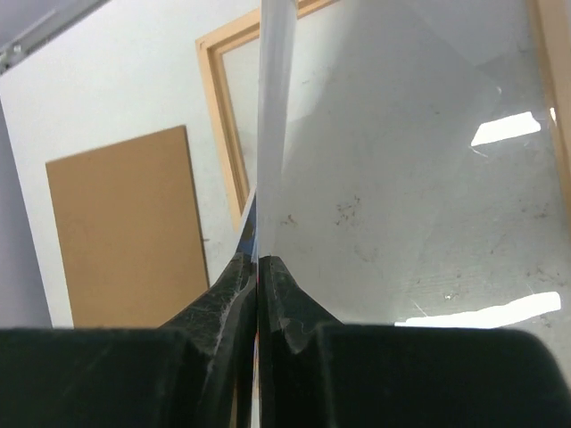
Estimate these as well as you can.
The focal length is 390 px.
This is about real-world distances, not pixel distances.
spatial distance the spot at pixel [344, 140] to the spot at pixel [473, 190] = 0.130 metres
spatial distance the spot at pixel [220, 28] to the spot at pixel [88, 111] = 0.267 metres
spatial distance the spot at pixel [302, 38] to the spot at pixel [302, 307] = 0.380 metres
